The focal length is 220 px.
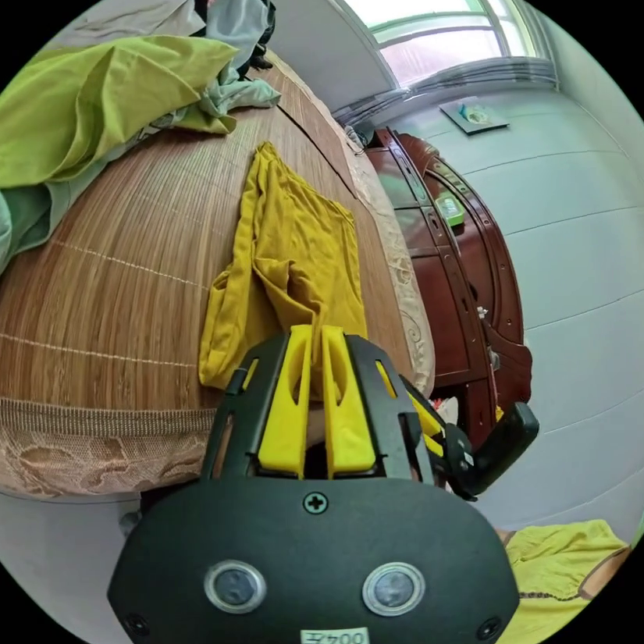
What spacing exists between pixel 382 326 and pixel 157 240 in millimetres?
635

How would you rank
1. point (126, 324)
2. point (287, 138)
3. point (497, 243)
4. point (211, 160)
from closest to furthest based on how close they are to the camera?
1. point (126, 324)
2. point (211, 160)
3. point (287, 138)
4. point (497, 243)

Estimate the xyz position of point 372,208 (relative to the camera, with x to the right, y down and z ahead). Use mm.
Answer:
(290, -650, 1143)

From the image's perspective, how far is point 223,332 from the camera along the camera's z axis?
0.186m

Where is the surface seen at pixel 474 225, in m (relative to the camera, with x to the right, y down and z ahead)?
(1.046, -0.663, 1.210)

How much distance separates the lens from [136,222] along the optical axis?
0.481 feet

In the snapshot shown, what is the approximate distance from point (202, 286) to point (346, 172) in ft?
3.390

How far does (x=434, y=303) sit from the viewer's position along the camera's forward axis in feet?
3.596

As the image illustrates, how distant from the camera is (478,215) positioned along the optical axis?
47.71 inches

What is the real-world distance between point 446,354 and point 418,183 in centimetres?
124.4

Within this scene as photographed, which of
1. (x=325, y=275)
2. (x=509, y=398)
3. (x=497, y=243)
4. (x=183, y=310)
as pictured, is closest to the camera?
(x=183, y=310)

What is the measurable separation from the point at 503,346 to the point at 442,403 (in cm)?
56.0

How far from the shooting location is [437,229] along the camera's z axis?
47.47 inches

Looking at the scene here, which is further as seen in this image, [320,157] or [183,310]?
[320,157]

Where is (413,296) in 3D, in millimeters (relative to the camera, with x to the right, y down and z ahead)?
(461, -133, 1054)

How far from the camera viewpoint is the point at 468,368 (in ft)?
3.145

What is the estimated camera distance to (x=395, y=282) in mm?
1032

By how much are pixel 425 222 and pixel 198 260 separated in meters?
1.424

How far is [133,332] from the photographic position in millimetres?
131

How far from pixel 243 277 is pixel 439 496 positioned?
232 millimetres

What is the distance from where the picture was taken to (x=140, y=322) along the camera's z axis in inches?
5.38

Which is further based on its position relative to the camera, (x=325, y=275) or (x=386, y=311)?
(x=386, y=311)

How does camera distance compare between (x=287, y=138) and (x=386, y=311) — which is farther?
(x=386, y=311)
